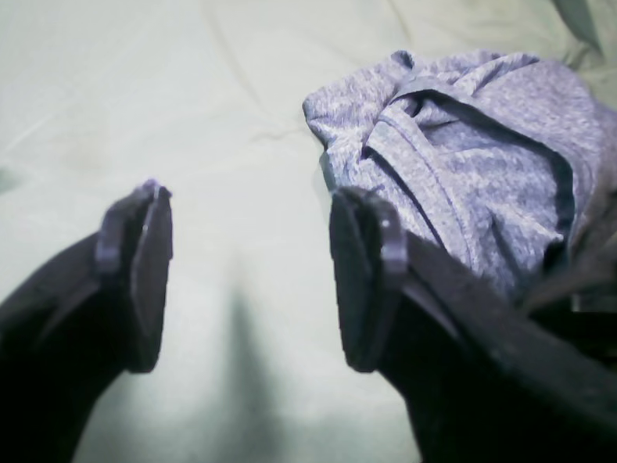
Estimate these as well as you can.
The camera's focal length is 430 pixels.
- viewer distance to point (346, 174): 28 cm
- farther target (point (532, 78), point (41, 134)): point (532, 78)
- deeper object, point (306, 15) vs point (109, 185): point (306, 15)
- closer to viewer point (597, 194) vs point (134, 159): point (134, 159)
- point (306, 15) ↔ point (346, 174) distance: 15 cm
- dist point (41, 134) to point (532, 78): 38 cm
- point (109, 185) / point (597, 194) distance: 35 cm
